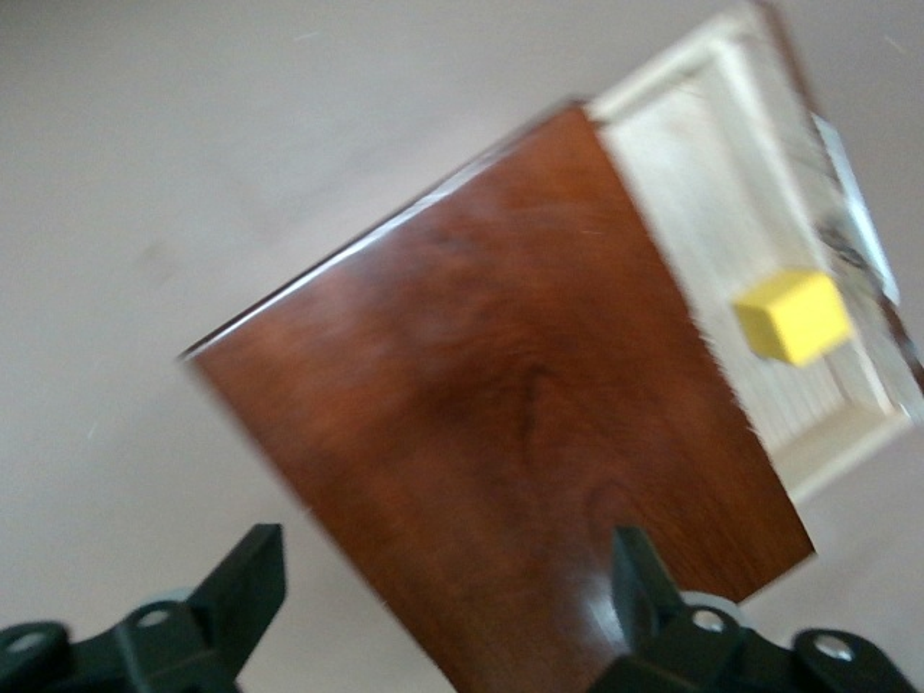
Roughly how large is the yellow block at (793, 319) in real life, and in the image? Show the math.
Physical span: about 6.9 cm
Endpoints: (772, 276), (814, 359)
Apparent span = sqrt((814 - 772)^2 + (359 - 276)^2) = 93 px
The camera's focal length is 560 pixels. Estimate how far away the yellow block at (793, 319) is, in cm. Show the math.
Depth = focal length * physical span / apparent span = 560 * 6.9 / 93 = 41.5 cm
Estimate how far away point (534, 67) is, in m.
0.481
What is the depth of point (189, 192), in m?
0.470
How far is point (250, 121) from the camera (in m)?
0.464
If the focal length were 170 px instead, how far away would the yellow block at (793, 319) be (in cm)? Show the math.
Depth = focal length * physical span / apparent span = 170 * 6.9 / 93 = 12.6 cm
